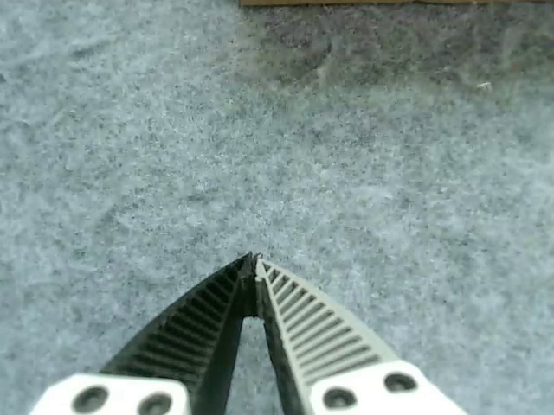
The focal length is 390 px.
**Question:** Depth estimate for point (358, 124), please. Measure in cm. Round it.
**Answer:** Approx. 14 centimeters.

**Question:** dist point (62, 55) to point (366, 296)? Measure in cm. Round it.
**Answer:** Approx. 15 centimeters.

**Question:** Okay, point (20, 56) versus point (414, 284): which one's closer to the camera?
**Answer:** Point (414, 284).

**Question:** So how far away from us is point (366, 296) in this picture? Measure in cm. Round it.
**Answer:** Approx. 13 centimeters.

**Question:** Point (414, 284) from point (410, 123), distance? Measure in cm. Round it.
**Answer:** Approx. 6 centimeters.

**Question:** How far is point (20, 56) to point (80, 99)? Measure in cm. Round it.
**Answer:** Approx. 3 centimeters.

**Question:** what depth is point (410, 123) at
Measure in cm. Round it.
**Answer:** Approx. 14 centimeters.

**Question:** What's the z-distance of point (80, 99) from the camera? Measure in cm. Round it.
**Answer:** Approx. 15 centimeters.

